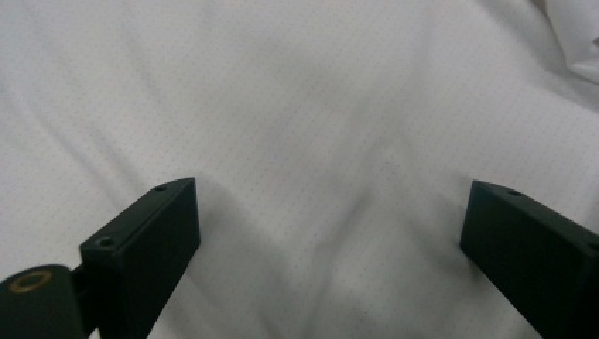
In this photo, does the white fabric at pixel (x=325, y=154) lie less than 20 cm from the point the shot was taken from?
Yes
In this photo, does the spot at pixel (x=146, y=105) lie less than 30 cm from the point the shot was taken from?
Yes
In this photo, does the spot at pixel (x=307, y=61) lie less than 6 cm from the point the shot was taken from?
No
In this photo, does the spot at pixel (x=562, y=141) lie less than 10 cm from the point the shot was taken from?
No
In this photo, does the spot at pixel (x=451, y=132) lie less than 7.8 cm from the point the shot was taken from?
No
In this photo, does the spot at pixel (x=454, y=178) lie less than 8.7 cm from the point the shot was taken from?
No
